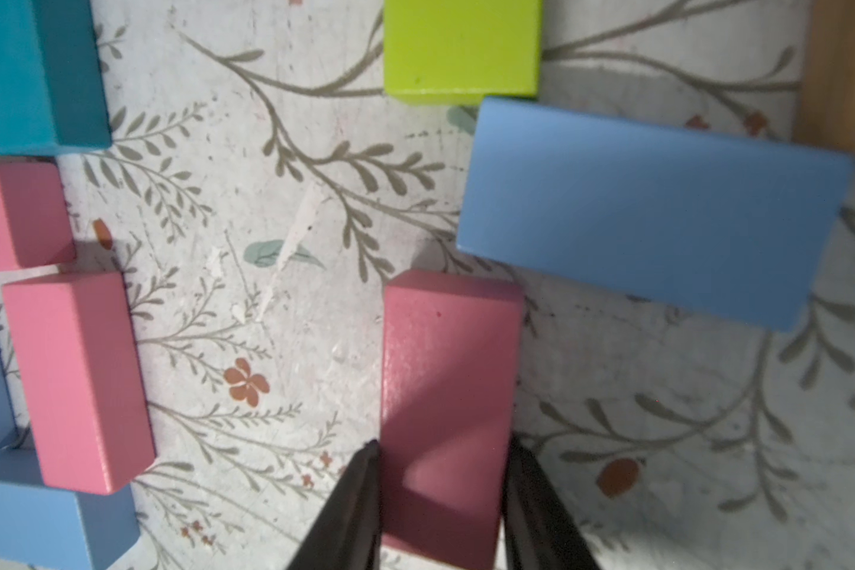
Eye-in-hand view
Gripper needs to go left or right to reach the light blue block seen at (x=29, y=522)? left
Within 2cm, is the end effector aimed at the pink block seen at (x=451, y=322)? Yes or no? no
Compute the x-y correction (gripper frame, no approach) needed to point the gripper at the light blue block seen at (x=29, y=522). left by 0.136m, then down by 0.045m
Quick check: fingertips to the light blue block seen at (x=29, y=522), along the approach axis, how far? 0.013m
